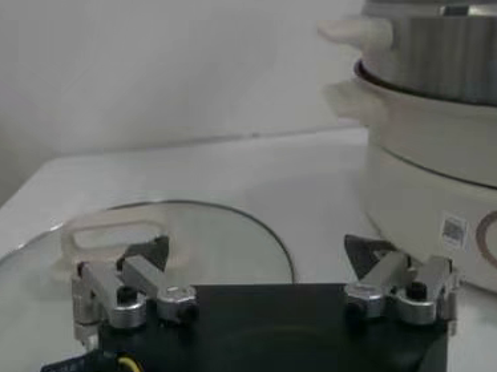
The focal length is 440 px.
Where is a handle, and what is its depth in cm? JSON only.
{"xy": [362, 32], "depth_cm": 32.7}
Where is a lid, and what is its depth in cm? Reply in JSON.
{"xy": [5, 334], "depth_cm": 32.8}
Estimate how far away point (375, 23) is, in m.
0.327
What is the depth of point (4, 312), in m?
0.350
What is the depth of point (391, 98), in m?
0.331
